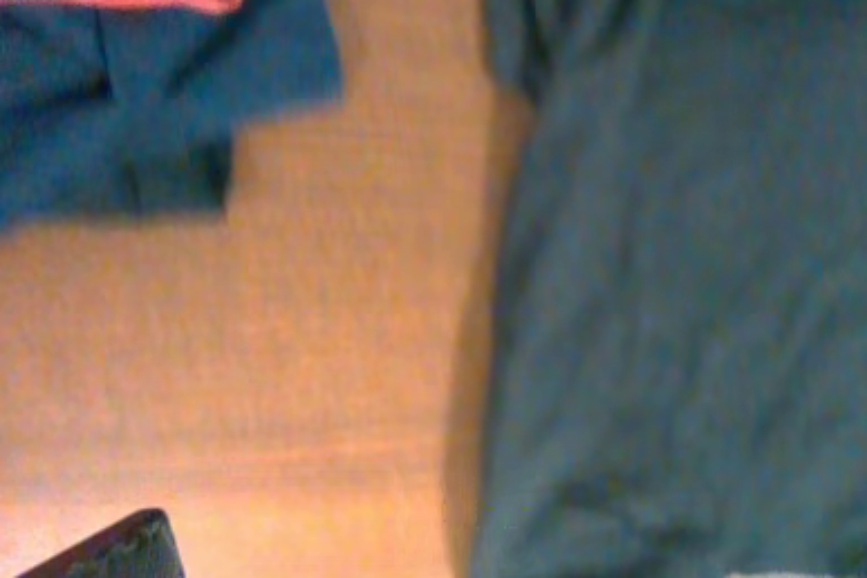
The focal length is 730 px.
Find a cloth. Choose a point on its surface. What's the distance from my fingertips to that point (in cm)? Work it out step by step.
Where the fingertips would meet: at (530, 545), depth ≈ 9.5 cm
Cloth: at (70, 115), depth ≈ 30.5 cm
Ahead = object depth - fingertip depth = 30.5 - 9.5 = 21.0 cm
Right of the fingertips ≈ -19.7 cm
Down from the fingertips ≈ -10.7 cm
Total distance = √(ahead² + right² + down²) = √(21.0² + (-19.7)² + (-10.7)²) = 30.7 cm
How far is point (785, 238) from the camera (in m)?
0.438
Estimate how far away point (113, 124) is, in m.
0.308
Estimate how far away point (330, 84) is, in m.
0.369
